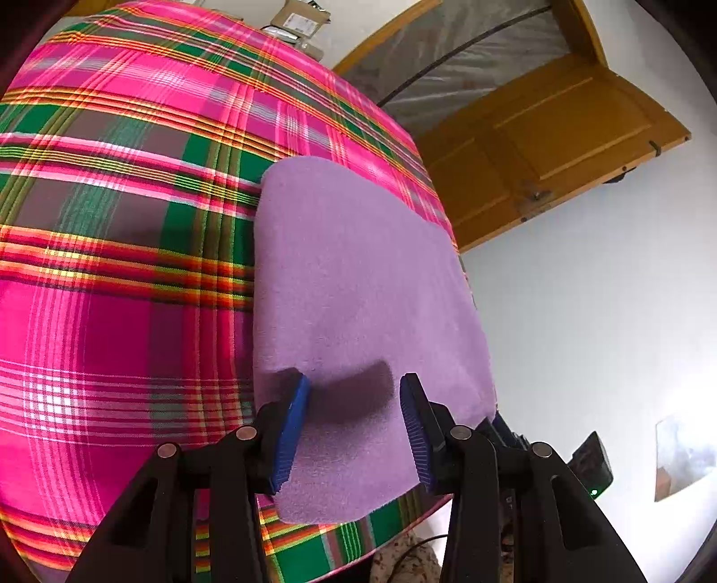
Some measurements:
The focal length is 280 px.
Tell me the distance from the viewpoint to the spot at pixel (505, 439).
9.8 inches

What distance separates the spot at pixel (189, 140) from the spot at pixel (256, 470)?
8.7 inches

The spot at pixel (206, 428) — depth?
4.5 inches

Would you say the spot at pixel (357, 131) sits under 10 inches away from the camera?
No

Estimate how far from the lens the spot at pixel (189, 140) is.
6.1 inches

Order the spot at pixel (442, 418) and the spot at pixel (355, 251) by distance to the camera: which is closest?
The spot at pixel (442, 418)

